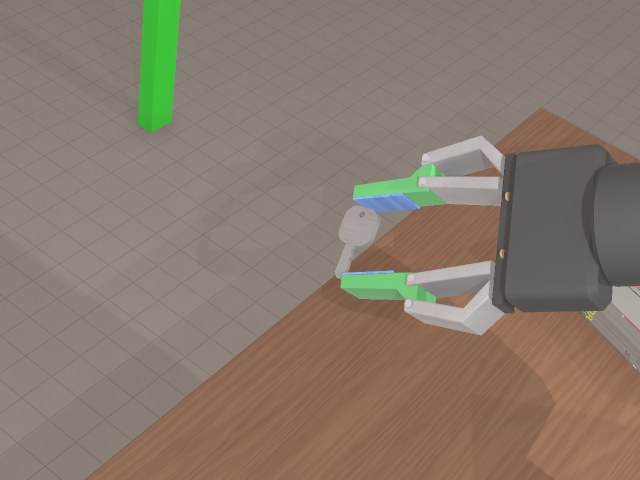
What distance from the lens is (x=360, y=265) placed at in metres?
0.96

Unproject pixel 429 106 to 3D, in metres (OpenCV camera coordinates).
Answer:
(0.229, -0.279, 2.247)

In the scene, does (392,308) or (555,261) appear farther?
(392,308)

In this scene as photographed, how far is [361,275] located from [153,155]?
1.40 metres

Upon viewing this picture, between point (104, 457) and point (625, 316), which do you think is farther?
point (104, 457)

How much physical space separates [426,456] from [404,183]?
10.49 inches

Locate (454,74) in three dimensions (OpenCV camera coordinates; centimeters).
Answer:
(29.4, -36.2, 235.3)

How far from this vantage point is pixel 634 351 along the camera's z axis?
917mm

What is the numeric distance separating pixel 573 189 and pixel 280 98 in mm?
1643

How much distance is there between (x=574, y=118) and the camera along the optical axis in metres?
2.30

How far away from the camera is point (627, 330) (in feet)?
3.01

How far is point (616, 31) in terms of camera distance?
260.6 cm

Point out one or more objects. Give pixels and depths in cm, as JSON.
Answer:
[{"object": "key", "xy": [356, 234], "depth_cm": 66.3}]

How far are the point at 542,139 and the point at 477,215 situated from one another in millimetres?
164

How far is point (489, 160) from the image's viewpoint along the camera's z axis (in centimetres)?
61.7

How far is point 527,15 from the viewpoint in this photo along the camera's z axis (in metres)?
2.60

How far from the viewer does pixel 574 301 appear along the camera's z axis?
56.4 centimetres

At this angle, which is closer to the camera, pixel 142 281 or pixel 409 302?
pixel 409 302
